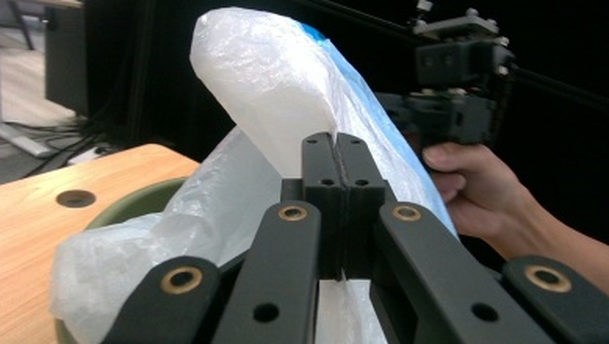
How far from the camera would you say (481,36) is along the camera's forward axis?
0.949 ft

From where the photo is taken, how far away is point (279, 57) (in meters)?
0.17

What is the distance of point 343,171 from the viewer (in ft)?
0.32

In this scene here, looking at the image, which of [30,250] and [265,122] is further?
[30,250]

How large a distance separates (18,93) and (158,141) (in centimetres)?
118.2

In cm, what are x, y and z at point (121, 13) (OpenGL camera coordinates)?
(-82.4, 71.6, -153.1)

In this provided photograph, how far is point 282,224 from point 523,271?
0.05m

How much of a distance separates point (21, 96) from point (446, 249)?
2.74 meters

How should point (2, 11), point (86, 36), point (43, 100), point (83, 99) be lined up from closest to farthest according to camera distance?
point (86, 36) → point (83, 99) → point (43, 100) → point (2, 11)

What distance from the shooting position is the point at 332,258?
9.1 centimetres

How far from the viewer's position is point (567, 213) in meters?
1.12

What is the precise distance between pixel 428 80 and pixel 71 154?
1.92m

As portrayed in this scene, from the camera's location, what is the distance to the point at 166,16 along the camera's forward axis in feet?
4.72

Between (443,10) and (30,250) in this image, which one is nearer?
(30,250)

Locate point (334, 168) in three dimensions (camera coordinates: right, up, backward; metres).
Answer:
(0.009, 0.001, -0.098)

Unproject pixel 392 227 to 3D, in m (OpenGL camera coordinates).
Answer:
(0.019, -0.012, -0.073)

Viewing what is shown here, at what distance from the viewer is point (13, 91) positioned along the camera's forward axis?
2122mm

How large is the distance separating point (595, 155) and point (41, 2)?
6.715ft

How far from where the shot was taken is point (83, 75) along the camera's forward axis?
1.66m

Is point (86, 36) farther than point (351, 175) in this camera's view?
Yes

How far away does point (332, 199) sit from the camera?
87 mm

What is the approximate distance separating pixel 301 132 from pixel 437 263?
10.2 cm

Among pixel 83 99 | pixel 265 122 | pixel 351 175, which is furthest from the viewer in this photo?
pixel 83 99
